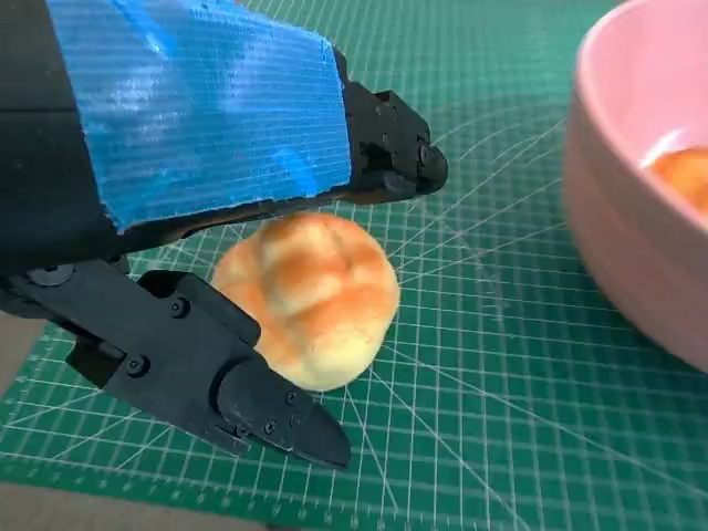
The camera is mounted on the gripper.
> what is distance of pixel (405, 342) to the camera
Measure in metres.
0.196 m, roughly.
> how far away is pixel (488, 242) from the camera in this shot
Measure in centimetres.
I'd say 22.9 cm.
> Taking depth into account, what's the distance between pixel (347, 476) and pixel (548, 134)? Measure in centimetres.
They're about 23.9 cm apart.
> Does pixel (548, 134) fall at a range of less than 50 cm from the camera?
yes
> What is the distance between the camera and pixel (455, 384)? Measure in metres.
I'd estimate 0.184 m.
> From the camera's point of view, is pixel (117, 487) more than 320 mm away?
no
